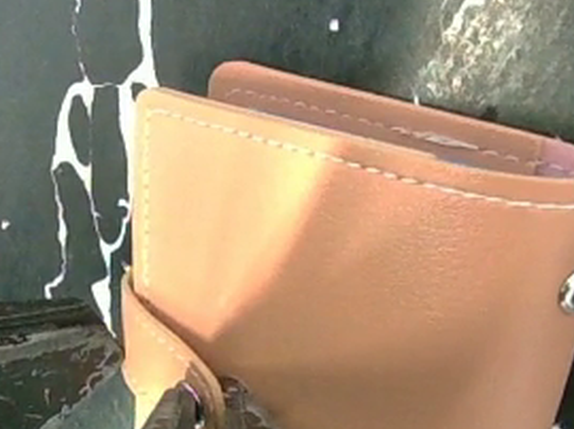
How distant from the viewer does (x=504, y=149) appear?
0.412 ft

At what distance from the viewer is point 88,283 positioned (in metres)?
0.186

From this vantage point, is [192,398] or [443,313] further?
[192,398]

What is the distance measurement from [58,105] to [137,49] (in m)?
0.026

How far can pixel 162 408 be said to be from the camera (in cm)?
13.1

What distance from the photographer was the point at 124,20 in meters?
0.161

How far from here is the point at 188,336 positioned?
149 millimetres

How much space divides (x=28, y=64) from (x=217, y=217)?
0.068 m

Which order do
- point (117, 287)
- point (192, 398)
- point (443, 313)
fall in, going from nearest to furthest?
1. point (443, 313)
2. point (192, 398)
3. point (117, 287)

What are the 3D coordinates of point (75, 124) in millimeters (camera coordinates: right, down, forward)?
(-45, -19, 175)

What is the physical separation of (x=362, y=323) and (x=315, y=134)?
2.9 centimetres

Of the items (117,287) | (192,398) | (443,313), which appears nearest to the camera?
(443,313)

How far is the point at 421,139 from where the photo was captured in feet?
0.430

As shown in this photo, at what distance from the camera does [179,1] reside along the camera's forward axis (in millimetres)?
153

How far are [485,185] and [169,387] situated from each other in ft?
0.238

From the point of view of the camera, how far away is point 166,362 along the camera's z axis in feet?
0.496

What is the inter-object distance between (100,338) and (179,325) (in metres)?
0.021

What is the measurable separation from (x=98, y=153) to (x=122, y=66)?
2.0cm

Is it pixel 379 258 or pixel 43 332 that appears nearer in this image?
pixel 379 258

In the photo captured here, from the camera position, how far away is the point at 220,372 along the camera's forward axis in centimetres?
14.6

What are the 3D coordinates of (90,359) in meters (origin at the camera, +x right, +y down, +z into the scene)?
(-0.039, 0.029, 0.161)

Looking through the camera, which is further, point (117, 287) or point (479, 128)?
point (117, 287)

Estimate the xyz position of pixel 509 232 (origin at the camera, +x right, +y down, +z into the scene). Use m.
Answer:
(0.029, 0.003, 0.113)
